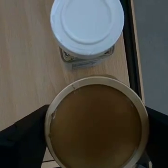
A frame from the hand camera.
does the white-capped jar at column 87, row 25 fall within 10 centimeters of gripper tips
Yes.
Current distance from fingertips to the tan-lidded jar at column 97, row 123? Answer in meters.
The tan-lidded jar at column 97, row 123 is 0.026 meters away.
